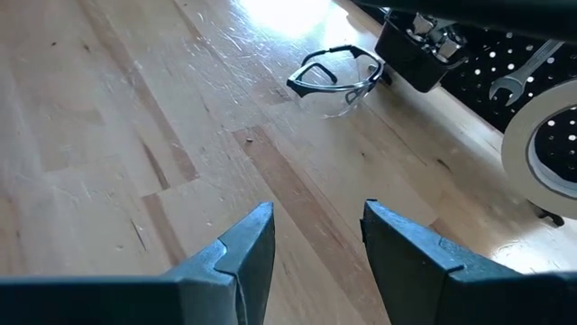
Prompt: What distance is the spot at x=562, y=97 from the camera at?
Response: 0.224 m

Prompt: the depth at the spot at x=457, y=214?
Response: 0.284 m

Prompt: Work out which of the spot at x=133, y=17 and the spot at x=406, y=262 is closer to the camera.
Response: the spot at x=406, y=262

Prompt: which one is more distant the spot at x=250, y=97 or the spot at x=17, y=229
Response: the spot at x=250, y=97

Prompt: Work out how far the spot at x=103, y=175 is from the camera's viewpoint.
Response: 0.200 m

Prompt: Measure the straight-line distance from the spot at x=406, y=262 to the spot at x=17, y=229.
Response: 0.207 m

Prompt: Estimate the distance that separates the spot at x=457, y=214 and the spot at x=562, y=97.
Response: 0.127 m

